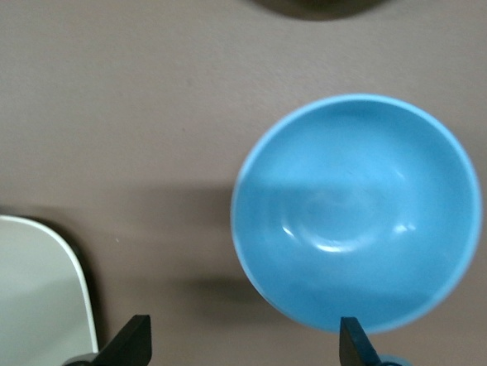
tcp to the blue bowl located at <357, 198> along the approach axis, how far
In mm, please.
61

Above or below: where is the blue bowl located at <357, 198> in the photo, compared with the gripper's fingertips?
Above.

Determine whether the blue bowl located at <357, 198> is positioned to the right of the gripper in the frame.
Yes.

